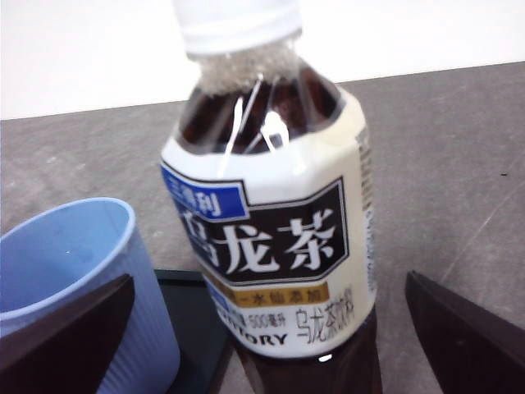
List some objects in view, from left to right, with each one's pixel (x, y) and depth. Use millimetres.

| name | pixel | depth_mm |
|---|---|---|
| blue plastic cup | [61, 254] | 219 |
| black tray | [205, 346] | 241 |
| oolong tea bottle | [266, 163] | 89 |

